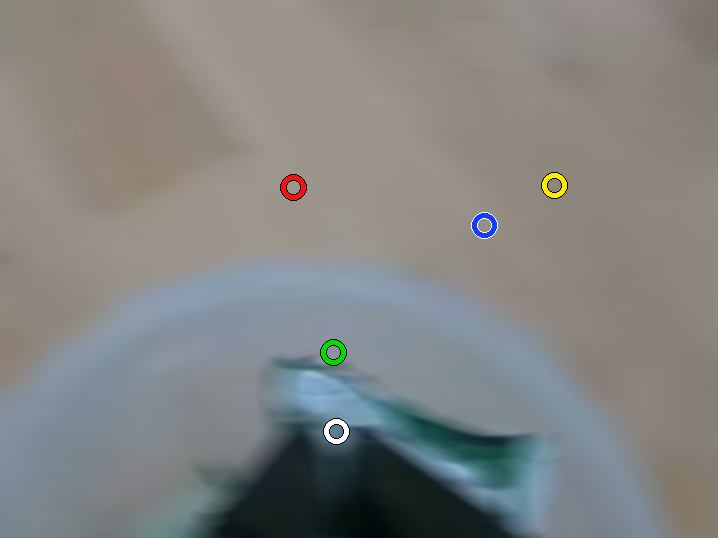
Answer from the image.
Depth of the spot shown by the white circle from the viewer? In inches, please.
4.1 in
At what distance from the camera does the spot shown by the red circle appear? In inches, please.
8.4 in
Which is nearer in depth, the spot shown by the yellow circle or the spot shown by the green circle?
the spot shown by the green circle
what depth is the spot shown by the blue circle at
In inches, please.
8.4 in
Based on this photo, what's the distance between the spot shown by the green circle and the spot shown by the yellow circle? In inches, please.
3.2 in
